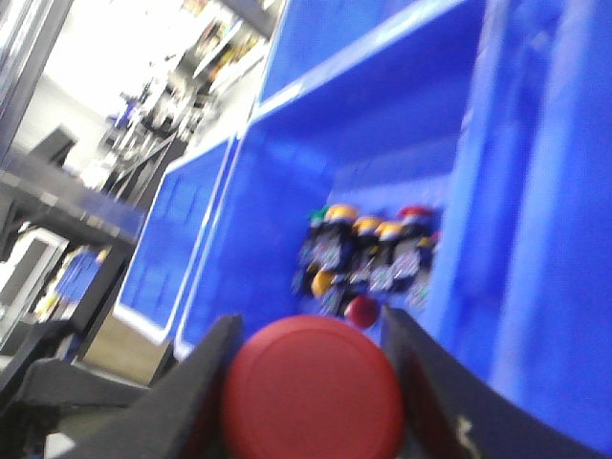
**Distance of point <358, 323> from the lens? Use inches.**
Looks like 21.1 in.

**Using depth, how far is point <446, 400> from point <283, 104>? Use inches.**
My estimate is 21.0 in.

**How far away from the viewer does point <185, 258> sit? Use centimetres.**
That's 106.9 cm.

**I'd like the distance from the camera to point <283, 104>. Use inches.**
Depth: 22.8 in.

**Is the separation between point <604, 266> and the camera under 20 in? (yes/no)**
Yes

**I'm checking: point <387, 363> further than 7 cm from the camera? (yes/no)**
Yes

